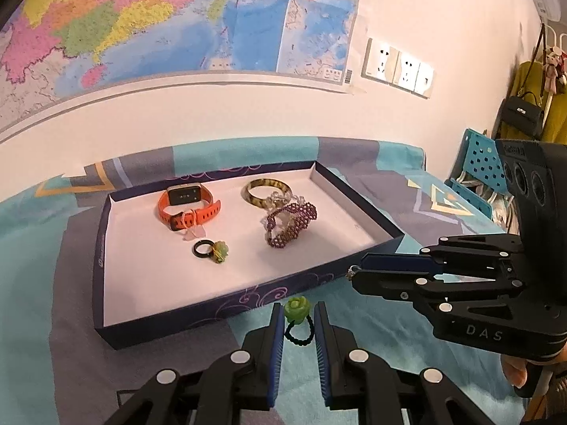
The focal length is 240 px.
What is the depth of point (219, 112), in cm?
31.4
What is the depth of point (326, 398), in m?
0.07
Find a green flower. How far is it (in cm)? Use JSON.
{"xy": [298, 308], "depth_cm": 12.6}
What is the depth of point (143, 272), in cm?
19.1
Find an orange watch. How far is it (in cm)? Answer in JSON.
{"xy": [188, 193], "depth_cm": 26.5}
